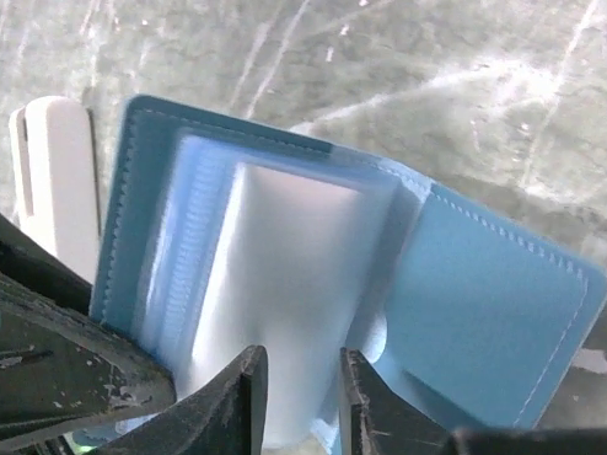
Based on this wrist cam shot, is the blue card holder seen at 481,300 left of where the TCP is now?
1) Yes
2) No
-> 2)
Guess how far the blue card holder seen at 481,300 is from the lens.
1) 128 mm
2) 79 mm
-> 1)
